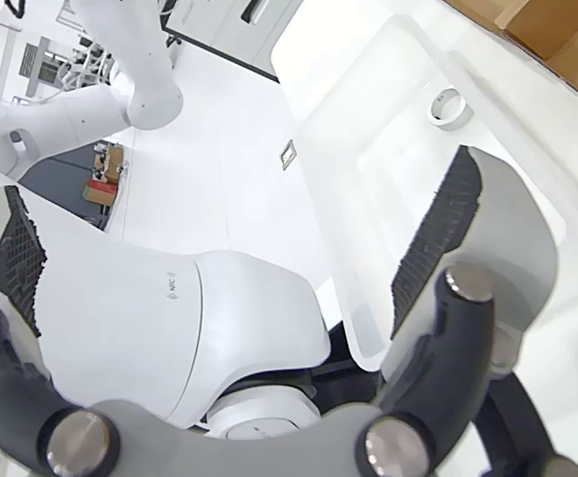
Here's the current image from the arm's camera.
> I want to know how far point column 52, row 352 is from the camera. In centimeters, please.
42.4 cm
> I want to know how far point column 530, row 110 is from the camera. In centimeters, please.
38.9 cm
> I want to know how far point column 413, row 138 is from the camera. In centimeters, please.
49.8 cm
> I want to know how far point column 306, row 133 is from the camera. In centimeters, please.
52.4 cm
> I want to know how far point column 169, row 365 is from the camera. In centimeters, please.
49.2 cm
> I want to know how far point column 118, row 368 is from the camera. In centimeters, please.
46.4 cm
